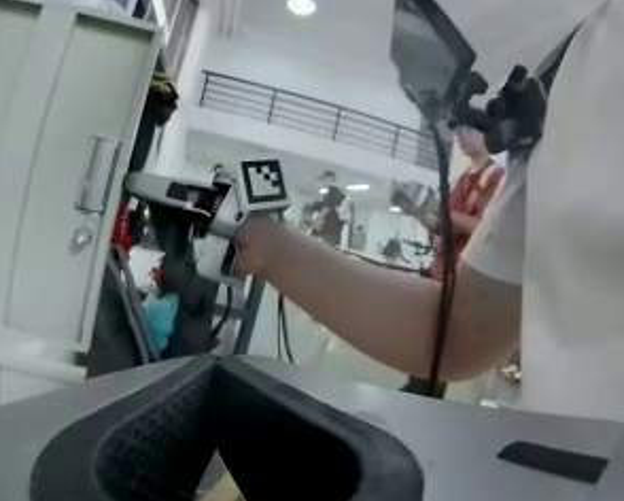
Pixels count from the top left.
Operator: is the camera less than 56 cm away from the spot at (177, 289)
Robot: No
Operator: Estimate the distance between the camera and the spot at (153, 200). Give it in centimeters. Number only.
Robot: 32.4
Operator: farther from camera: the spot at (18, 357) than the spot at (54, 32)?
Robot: Yes
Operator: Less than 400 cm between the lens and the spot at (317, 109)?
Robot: No
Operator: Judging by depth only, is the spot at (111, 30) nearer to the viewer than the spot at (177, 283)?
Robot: Yes
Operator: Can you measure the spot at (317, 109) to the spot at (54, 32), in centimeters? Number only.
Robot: 646.1
